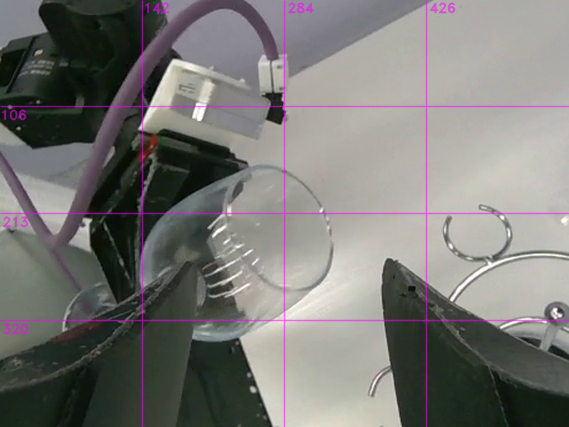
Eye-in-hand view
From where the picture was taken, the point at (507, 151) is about 64.3 cm away.
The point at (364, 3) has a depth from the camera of 84.6 cm.
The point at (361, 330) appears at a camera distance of 58.8 cm.
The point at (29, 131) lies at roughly 36.7 cm from the camera.
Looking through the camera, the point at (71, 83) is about 34.1 cm away.
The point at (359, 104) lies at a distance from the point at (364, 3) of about 21.9 cm.
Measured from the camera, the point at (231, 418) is 58.0 cm away.
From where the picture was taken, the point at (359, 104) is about 75.8 cm away.
